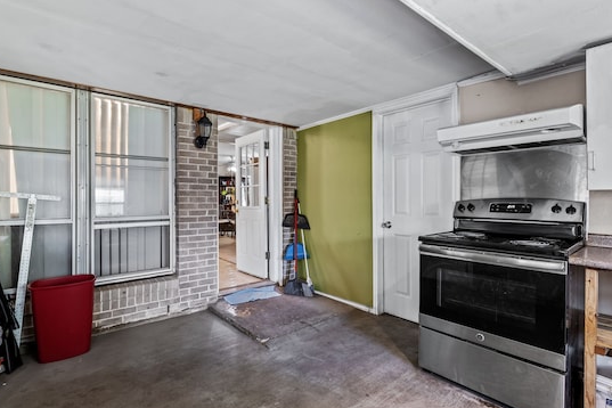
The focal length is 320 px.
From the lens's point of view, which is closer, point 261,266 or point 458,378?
point 458,378

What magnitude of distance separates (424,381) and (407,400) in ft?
0.93

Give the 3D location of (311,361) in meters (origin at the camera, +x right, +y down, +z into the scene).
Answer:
(0.04, 1.23, 2.53)

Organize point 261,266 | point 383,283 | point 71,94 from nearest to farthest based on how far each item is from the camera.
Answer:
point 71,94 < point 383,283 < point 261,266

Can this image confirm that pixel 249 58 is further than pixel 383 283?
No

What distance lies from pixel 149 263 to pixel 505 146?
3425 millimetres

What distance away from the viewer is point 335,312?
11.7ft

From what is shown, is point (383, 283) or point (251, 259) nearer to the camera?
point (383, 283)

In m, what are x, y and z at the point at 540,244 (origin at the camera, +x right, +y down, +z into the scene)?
(1.40, 0.24, 2.01)

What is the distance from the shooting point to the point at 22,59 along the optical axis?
92.0 inches

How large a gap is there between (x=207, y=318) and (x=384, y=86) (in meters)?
2.91

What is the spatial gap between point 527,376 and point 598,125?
1.50 m

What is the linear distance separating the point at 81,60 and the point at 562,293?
11.3 ft

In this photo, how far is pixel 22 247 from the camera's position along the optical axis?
2641mm

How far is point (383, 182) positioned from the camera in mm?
3569

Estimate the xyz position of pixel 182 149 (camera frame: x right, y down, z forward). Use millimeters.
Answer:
(-1356, -593, 3512)

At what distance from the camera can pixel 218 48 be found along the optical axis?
2211 millimetres

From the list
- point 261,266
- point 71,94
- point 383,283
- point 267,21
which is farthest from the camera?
point 261,266

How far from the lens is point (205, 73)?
8.70 feet

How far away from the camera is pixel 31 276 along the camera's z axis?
8.92ft

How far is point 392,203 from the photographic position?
3.49 m

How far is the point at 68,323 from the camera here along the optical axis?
2.50 metres

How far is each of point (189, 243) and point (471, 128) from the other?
292cm
